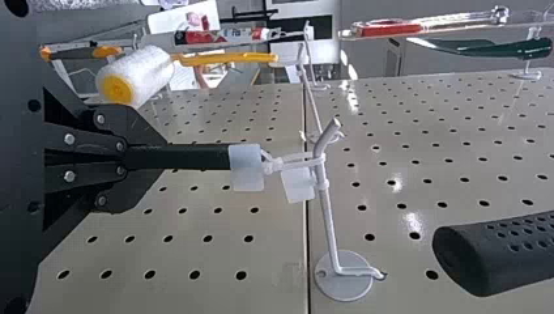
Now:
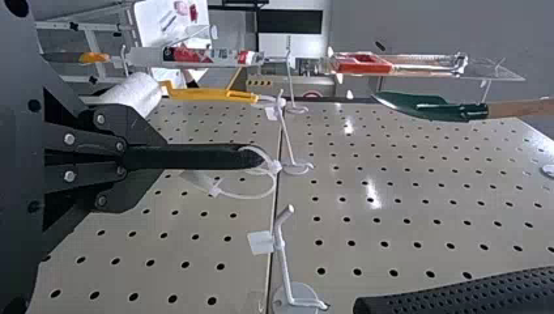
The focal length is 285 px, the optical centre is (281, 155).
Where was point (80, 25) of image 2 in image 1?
[99, 43]
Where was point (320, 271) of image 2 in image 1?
[369, 237]
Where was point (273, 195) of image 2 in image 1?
hidden
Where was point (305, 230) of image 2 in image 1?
[344, 198]
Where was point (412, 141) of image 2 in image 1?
[452, 105]
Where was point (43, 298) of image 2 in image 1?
[51, 280]
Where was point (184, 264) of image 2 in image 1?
[207, 239]
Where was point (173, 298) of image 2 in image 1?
[195, 275]
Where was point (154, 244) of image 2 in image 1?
[172, 219]
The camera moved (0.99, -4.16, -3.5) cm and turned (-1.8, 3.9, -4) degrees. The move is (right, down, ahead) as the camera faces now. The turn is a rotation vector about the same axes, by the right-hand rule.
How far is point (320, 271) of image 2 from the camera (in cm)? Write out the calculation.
In image 1: (369, 237)
Lens distortion: small
Corrected for the turn = (369, 237) rotated by (1.8, -3.9, 4) degrees = (342, 231)
Disparity in y = 231 - 271 = -40 px
Pixels from centre = 231 - 155 = 76 px
Depth = (focal length · move down - pixels from centre · move ahead) / disparity = (285 · (-4.16) - 76 · (-3.5)) / (-40) = (-1185.6 - (-266)) / (-40) = -919.6 / (-40) = 23.0 cm
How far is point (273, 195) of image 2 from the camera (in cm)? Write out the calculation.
In image 1: hidden, so can't triangulate
Depth ≈ 30.6 cm
